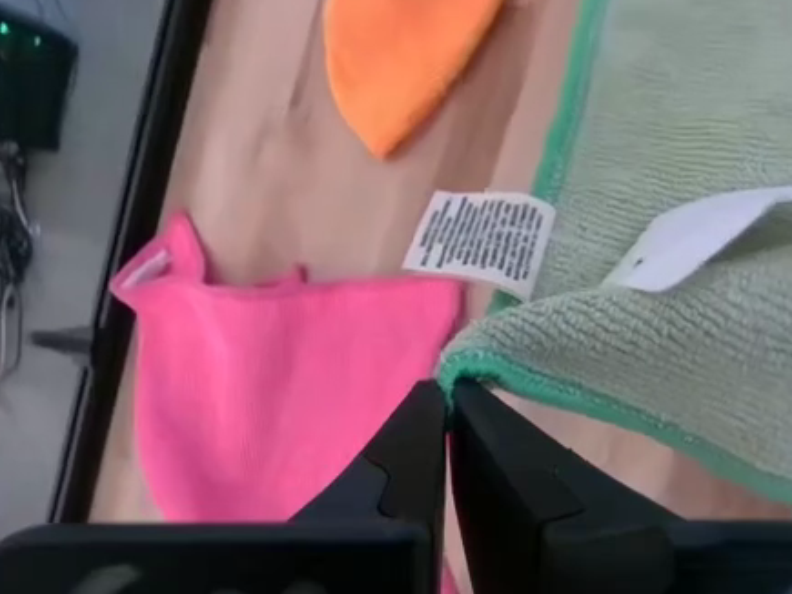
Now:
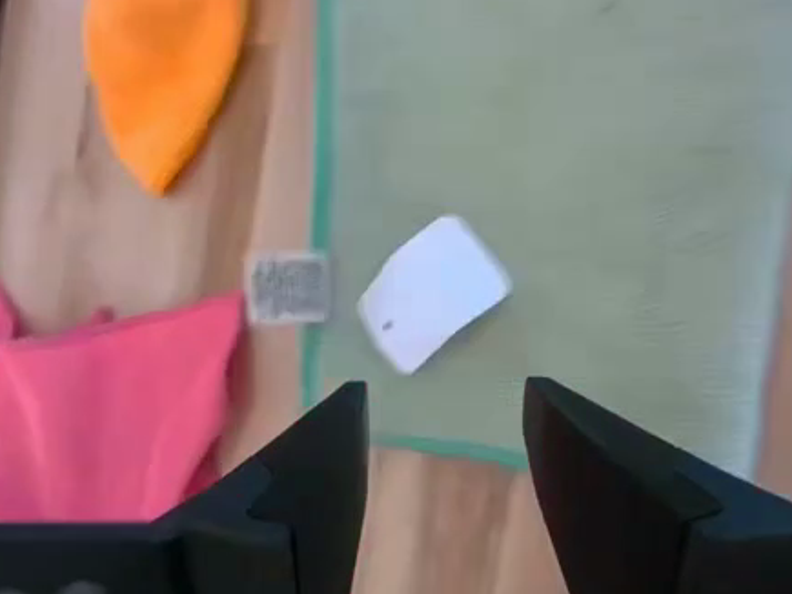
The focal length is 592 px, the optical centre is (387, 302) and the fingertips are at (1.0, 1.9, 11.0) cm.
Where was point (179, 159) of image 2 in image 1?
[408, 123]
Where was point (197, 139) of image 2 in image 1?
[431, 104]
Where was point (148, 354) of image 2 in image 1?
[347, 320]
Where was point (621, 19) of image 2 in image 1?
out of view
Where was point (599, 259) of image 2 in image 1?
out of view
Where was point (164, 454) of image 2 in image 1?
[353, 428]
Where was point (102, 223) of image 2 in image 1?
[310, 178]
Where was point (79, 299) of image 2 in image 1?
[273, 252]
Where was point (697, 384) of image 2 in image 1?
out of view
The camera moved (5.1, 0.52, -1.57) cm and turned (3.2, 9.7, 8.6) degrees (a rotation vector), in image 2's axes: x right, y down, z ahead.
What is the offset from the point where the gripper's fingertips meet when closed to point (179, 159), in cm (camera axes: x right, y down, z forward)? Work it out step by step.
Match in image 1: (408, 123)
Lens distortion: small
Corrected for the turn = (408, 123) rotated by (-3.2, -9.7, -8.6) degrees = (283, 163)
Disparity in x = 283 - 179 = 104 px
Pixels from centre = 283 - 387 = -104 px
Depth = (focal length * move right - pixels from centre * move ahead) / disparity = (592 * 5.1 - (-104) * (-1.57)) / 104 = (3019.2 - 163.28) / 104 = 2855.92 / 104 = 27.5 cm
Right of the camera = (x - centre x) * depth / focal length = (179 - 387) * 27.5 / 592 = -9.7 cm
Down from the camera = (y - centre y) * depth / focal length = (159 - 302) * 27.5 / 592 = -6.6 cm
From the fingertips = (right, down, depth) - fingertips = (-9.7, -6.6, 27.5) - (1.0, 1.9, 11.0) = (-10.7, -8.5, 16.5) cm
Between the fingers? no
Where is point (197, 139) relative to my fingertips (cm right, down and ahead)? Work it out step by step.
Match in image 1: (431, 104)
Lens distortion: small
Corrected for the turn = (431, 104) rotated by (-3.2, -9.7, -8.6) degrees = (304, 142)
Disparity in x = 304 - 197 = 107 px
Pixels from centre = 304 - 387 = -83 px
Depth = (focal length * move right - pixels from centre * move ahead) / disparity = (592 * 5.1 - (-83) * (-1.57)) / 107 = (3019.2 - 130.31) / 107 = 2888.89 / 107 = 27.0 cm
Right of the camera = (x - centre x) * depth / focal length = (197 - 387) * 27.0 / 592 = -8.7 cm
Down from the camera = (y - centre y) * depth / focal length = (139 - 302) * 27.0 / 592 = -7.4 cm
From the fingertips = (right, down, depth) - fingertips = (-8.7, -7.4, 27.0) - (1.0, 1.9, 11.0) = (-9.7, -9.3, 16.0) cm
Between the fingers? no
